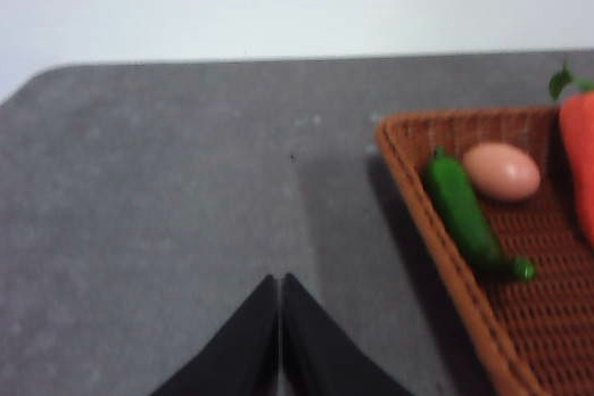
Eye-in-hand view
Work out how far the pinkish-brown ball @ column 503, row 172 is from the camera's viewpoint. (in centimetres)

About 38.6 centimetres.

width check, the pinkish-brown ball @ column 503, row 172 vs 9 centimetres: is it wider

No.

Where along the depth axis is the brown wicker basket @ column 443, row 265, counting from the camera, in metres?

About 0.276 metres.

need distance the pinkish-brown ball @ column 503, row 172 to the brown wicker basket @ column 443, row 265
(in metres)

About 0.145 metres.

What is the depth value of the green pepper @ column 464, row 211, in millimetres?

About 357 millimetres.

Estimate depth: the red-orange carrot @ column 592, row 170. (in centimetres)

About 36.8 centimetres.

